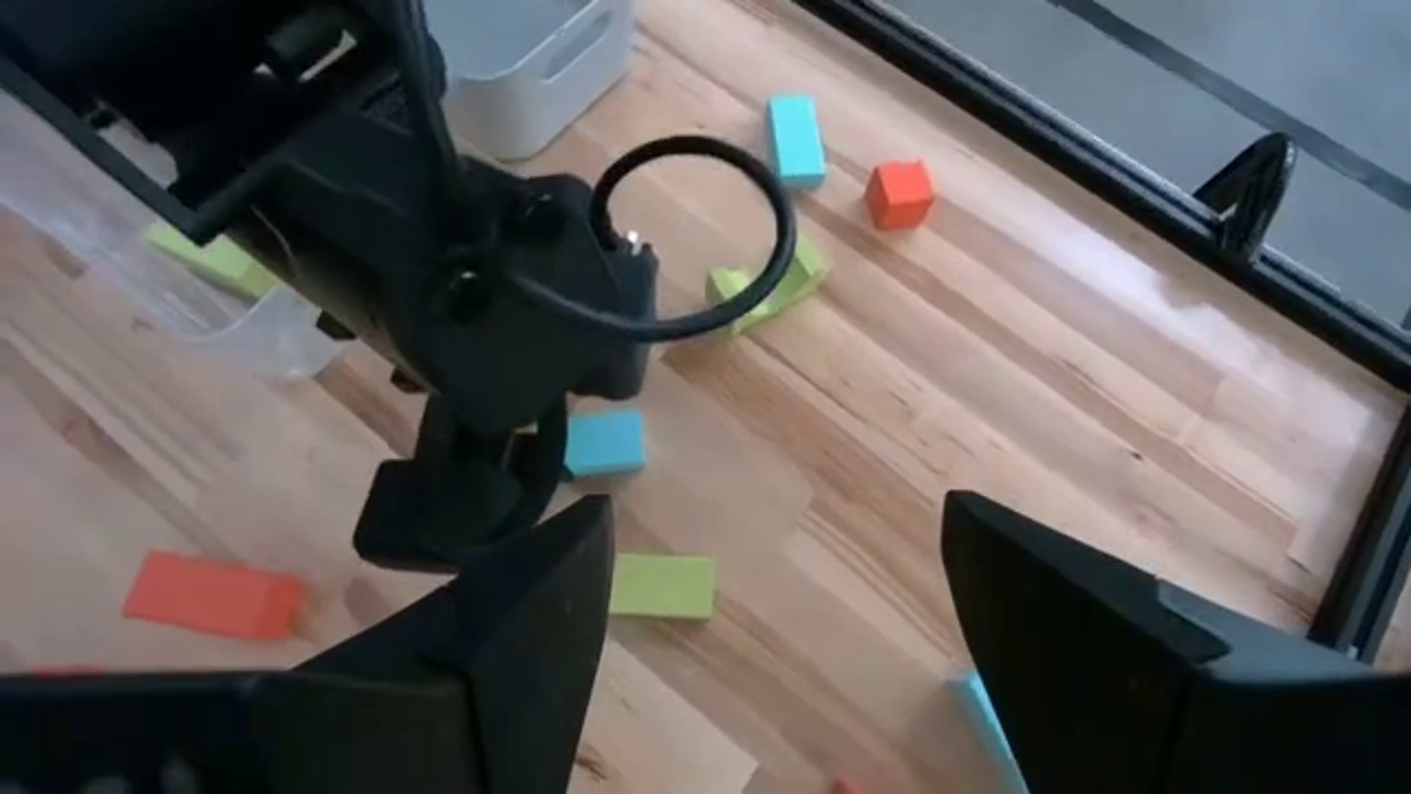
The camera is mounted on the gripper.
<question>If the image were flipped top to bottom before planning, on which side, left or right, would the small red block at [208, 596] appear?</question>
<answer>left</answer>
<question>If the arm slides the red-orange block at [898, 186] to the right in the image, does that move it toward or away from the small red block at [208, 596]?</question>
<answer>away from</answer>
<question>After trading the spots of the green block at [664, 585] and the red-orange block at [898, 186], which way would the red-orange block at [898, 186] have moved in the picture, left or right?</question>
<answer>left</answer>
